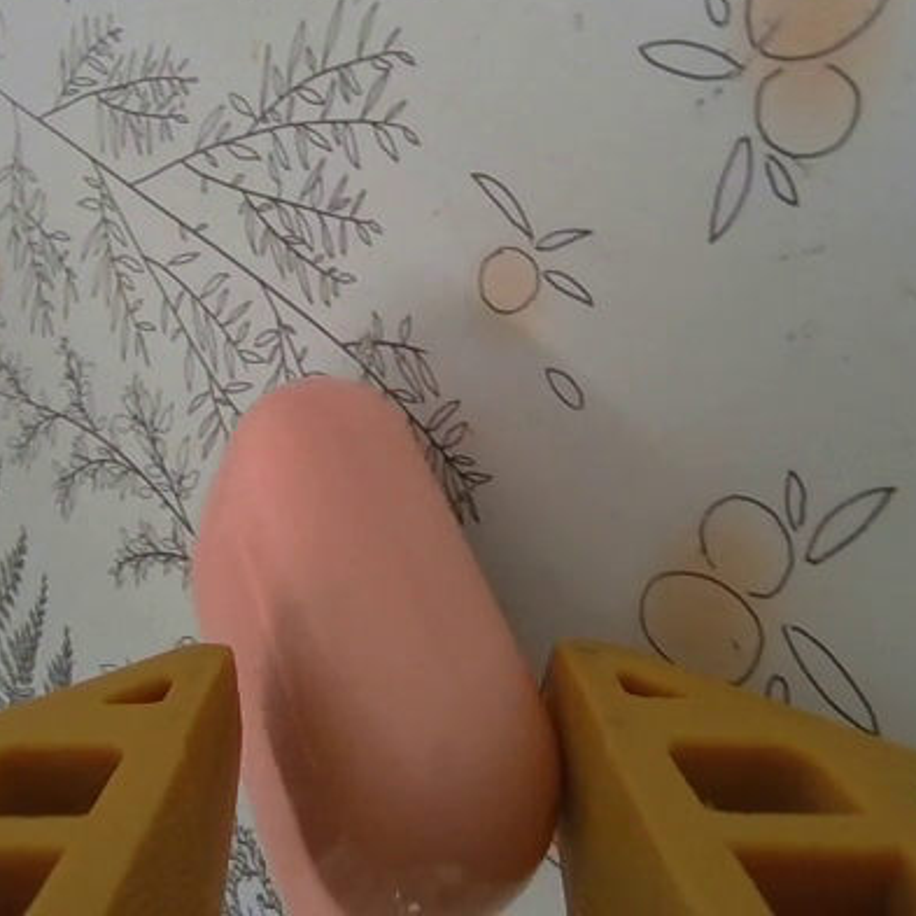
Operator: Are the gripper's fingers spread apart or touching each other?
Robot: They are spread apart.
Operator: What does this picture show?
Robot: A smooth, rounded pink object sits between two yellow gripper fingers above a pale surface printed with plants.
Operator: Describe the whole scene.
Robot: Two mustard-yellow gripper fingers reach in from the bottom corners, on either side of a rounded salmon-pink object. Beneath them is a pale surface decorated with dark line drawings of leafy branches on the left and orange-tinted round shapes with leaves on the right.
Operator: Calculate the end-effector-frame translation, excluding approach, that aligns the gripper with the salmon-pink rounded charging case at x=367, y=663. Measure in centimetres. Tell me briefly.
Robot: It needs 0.3 cm left and 0.5 cm up.
